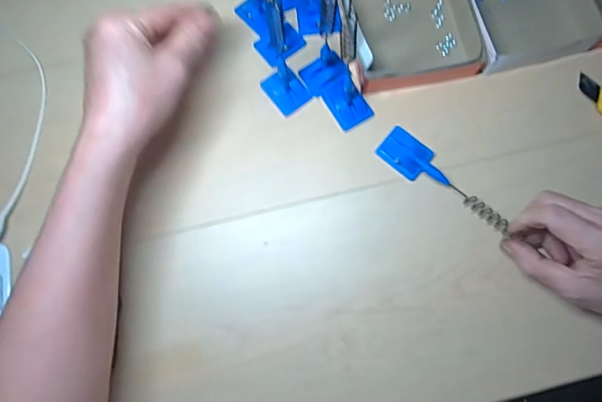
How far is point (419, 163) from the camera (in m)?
0.39
